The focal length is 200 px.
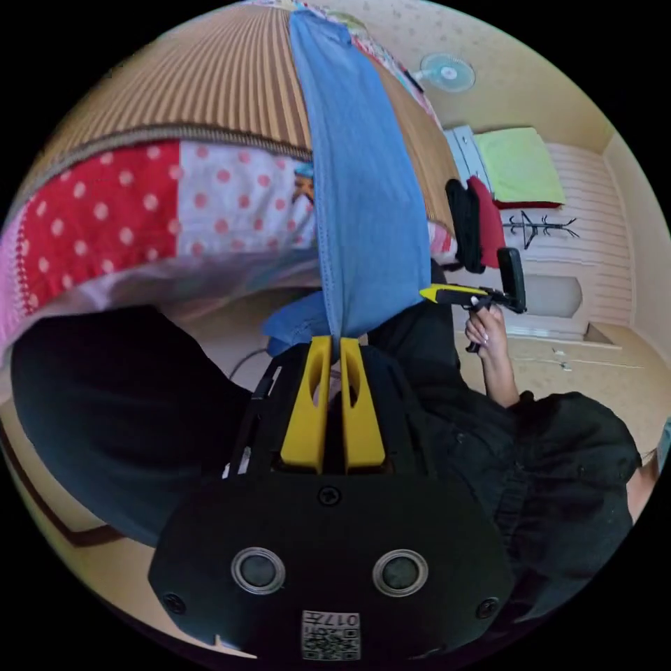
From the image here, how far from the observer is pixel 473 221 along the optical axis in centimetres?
50.9

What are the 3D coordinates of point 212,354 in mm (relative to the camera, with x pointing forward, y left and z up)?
(600, 438, -38)

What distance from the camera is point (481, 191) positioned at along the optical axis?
1.458 feet

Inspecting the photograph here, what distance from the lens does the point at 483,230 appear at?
0.504 m

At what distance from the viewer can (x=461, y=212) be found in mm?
517

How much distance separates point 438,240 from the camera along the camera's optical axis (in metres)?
0.443

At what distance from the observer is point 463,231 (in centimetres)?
54.4

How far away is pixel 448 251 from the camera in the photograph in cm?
55.2

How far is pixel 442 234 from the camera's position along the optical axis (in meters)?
0.437

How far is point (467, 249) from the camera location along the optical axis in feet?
1.856
